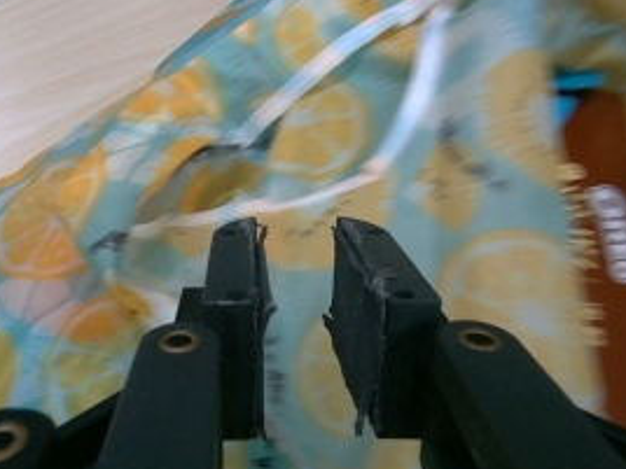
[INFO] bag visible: True
